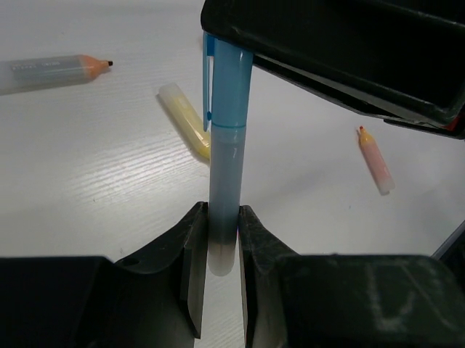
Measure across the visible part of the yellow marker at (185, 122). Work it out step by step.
Actual span ≈ 2.3 cm
Endpoints: (178, 127), (197, 115)
Apparent span = √((197 − 178)² + (127 − 115)²) = 22 px
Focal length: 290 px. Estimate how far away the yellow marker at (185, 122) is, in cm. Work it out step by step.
Depth = focal length × actual span / apparent span = 290 × 2.3 / 22 = 30.3 cm
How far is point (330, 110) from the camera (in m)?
0.419
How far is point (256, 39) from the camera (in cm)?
8.6
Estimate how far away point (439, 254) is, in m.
0.415
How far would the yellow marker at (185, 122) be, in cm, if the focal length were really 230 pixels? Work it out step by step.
Depth = focal length × actual span / apparent span = 230 × 2.3 / 22 = 24.0 cm
